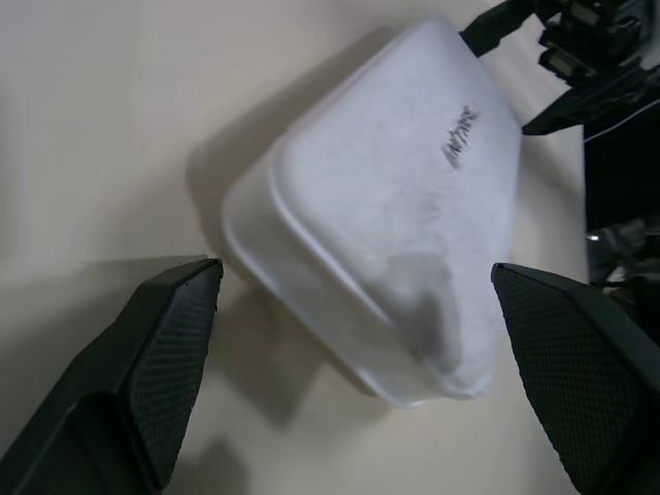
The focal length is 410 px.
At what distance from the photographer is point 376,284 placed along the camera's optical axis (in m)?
0.095

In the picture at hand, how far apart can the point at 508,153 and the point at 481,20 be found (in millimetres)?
121

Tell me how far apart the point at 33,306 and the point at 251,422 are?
57mm

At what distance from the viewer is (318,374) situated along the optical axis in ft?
0.396

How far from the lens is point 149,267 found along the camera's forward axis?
0.103 meters

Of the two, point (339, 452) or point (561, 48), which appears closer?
point (339, 452)

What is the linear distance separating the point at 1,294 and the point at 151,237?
33 millimetres

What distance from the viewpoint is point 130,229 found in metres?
0.103

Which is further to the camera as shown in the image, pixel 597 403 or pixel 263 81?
pixel 263 81

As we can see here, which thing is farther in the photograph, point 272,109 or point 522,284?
point 272,109

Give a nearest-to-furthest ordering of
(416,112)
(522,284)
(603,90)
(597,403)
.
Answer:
(597,403), (522,284), (416,112), (603,90)

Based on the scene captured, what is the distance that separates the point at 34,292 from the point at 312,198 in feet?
0.210

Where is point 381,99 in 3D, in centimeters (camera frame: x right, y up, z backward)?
(1.6, 4.6, -12.5)

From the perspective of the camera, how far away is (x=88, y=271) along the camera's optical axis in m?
0.095

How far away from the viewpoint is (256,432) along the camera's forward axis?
104 mm

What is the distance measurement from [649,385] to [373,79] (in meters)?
0.107

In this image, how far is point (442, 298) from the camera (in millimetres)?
109

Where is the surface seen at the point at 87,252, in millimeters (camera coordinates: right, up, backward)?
(-58, -1, -96)

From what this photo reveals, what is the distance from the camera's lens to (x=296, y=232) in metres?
0.091

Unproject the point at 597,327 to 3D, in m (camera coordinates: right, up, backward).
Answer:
(0.044, -0.013, -0.066)

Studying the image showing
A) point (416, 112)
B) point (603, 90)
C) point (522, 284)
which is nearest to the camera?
point (522, 284)

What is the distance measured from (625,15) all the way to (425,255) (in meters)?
0.189

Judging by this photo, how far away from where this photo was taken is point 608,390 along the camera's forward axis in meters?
0.063
